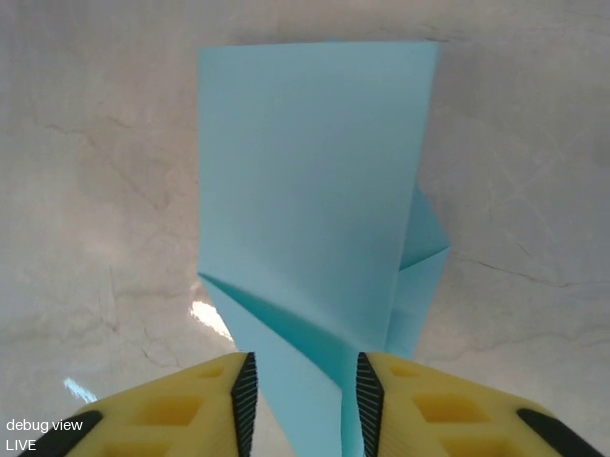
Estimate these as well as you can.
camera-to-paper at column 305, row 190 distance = 148 mm
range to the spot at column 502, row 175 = 139 mm
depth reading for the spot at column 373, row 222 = 139 mm
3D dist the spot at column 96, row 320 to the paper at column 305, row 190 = 134 mm
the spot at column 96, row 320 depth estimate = 195 mm
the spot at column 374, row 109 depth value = 133 mm
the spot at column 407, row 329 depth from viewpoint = 145 mm
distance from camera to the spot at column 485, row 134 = 140 mm
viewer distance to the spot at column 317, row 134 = 143 mm
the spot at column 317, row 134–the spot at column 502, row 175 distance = 71 mm
